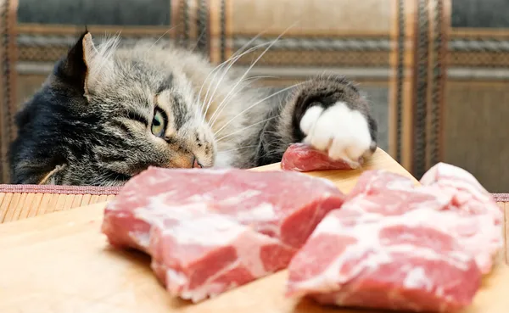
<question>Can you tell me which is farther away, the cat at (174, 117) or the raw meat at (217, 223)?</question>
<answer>The cat</answer>
